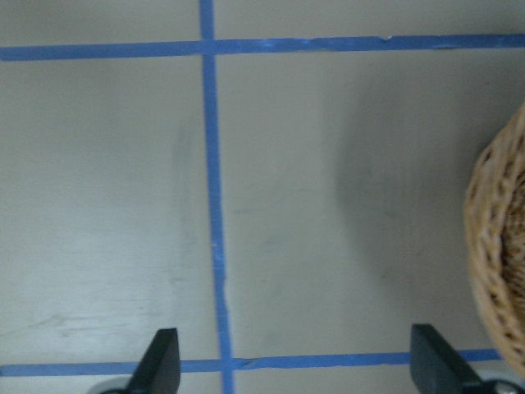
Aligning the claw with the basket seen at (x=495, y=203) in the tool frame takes 0.12 m to the right and 0.05 m up.
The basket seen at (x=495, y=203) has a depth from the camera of 0.21 m.
